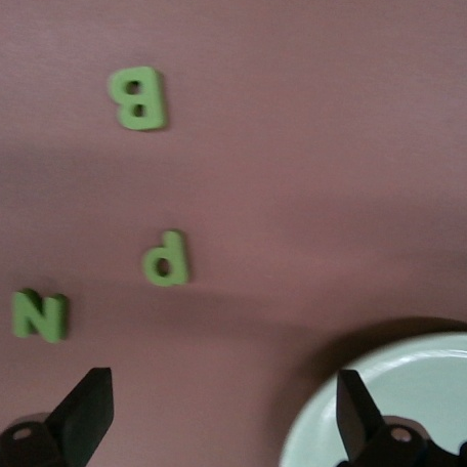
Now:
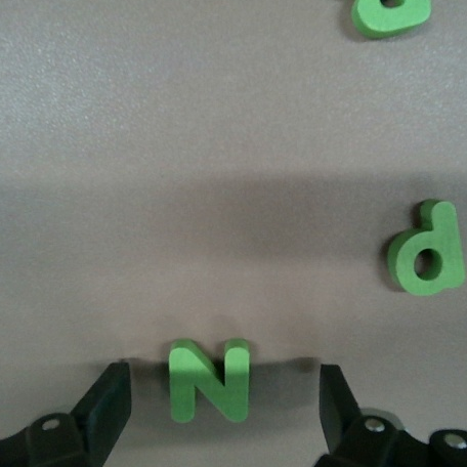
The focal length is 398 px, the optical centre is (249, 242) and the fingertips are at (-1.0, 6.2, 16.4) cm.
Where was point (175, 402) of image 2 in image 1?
[17, 325]
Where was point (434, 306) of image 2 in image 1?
[167, 293]
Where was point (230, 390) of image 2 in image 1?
[49, 322]
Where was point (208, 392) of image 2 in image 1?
[36, 322]
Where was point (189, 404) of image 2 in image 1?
[25, 327]
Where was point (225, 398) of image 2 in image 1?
[46, 327]
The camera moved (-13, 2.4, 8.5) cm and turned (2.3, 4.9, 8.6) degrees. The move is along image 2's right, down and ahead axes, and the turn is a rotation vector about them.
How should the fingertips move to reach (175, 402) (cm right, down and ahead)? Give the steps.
Same point in image 1: (17, 325)
Lens distortion: small
Without the rotation = (17, 325) rotated by (-2.3, -4.9, -8.6) degrees = (-16, 386)
Parallax in x = -16 - 175 = -191 px
Pixels from centre = -16 - 249 = -265 px
Depth = (focal length * move right - pixels from centre * move ahead) / parallax = (398 * (-13) - (-265) * 8.5) / (-191) = (-5174 - (-2252.5)) / (-191) = -2921.5 / (-191) = 15.3 cm
Right of the camera = (x - centre x) * depth / focal length = (175 - 249) * 15.3 / 398 = -2.8 cm
Down from the camera = (y - centre y) * depth / focal length = (402 - 242) * 15.3 / 398 = 6.2 cm
From the fingertips = (right, down, depth) - fingertips = (-2.8, 6.2, 15.3) - (-1.0, 6.2, 16.4) = (-1.8, 0.0, -1.1) cm
Between the fingers? yes
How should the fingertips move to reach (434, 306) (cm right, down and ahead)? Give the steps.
Same point in image 1: (167, 293)
Lens distortion: small
Without the rotation = (167, 293) rotated by (-2.3, -4.9, -8.6) degrees = (140, 325)
Parallax in x = 140 - 434 = -294 px
Pixels from centre = 140 - 249 = -109 px
Depth = (focal length * move right - pixels from centre * move ahead) / parallax = (398 * (-13) - (-109) * 8.5) / (-294) = (-5174 - (-926.5)) / (-294) = -4247.5 / (-294) = 14.4 cm
Right of the camera = (x - centre x) * depth / focal length = (434 - 249) * 14.4 / 398 = 6.7 cm
Down from the camera = (y - centre y) * depth / focal length = (306 - 242) * 14.4 / 398 = 2.3 cm
From the fingertips = (right, down, depth) - fingertips = (6.7, 2.3, 14.4) - (-1.0, 6.2, 16.4) = (7.7, -3.9, -2.0) cm
Between the fingers? no
